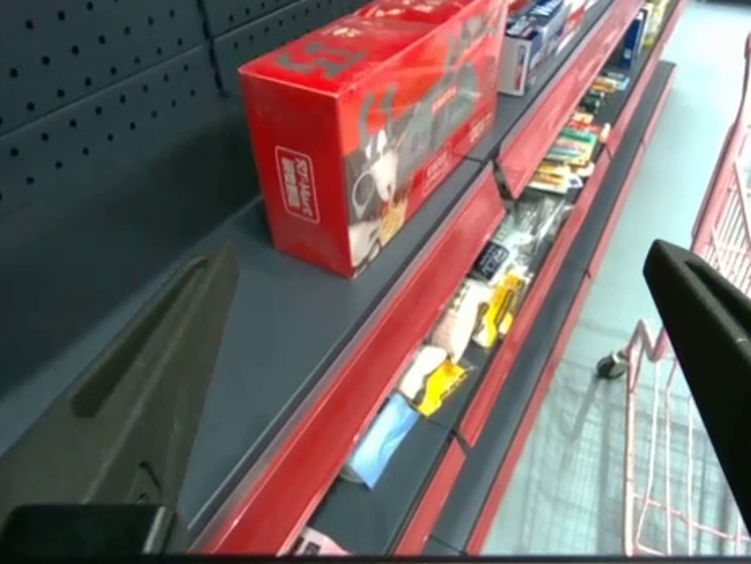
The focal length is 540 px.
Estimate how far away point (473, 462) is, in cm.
111.1
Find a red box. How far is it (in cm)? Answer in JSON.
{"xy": [370, 96], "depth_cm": 28.3}
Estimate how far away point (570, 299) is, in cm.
143.0
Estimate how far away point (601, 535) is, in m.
1.144
